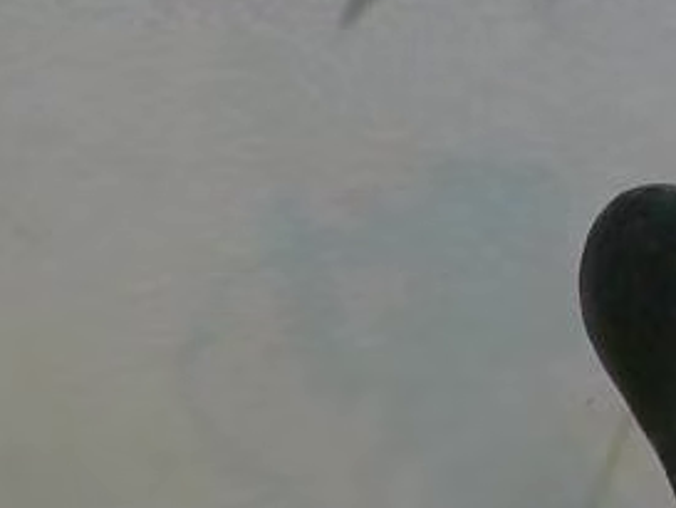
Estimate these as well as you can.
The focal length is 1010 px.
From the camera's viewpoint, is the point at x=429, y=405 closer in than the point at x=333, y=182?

nope

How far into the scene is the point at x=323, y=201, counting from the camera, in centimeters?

37.0

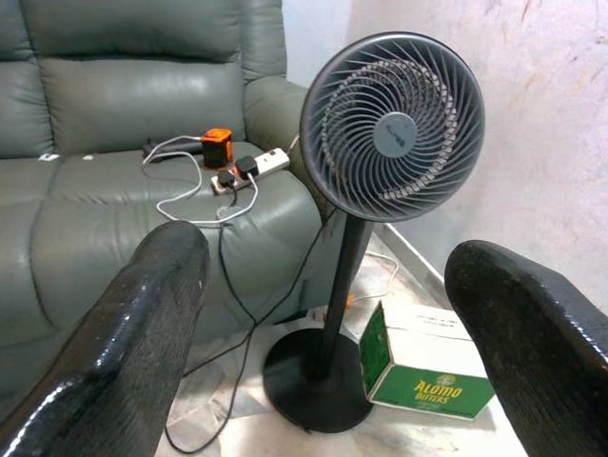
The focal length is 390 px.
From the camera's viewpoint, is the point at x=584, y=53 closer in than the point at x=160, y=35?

yep

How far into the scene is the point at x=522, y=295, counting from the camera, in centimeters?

7.2

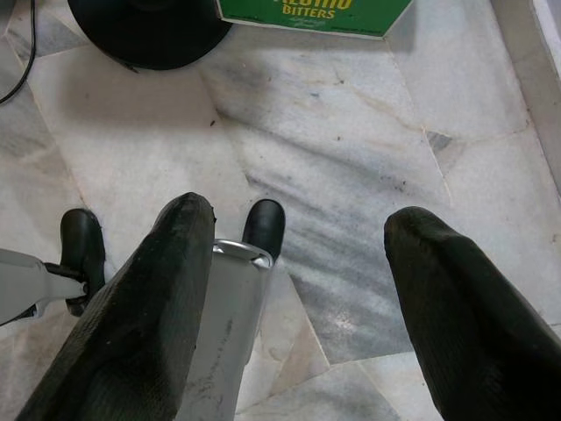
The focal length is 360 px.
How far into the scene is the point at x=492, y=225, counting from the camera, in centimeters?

61.8

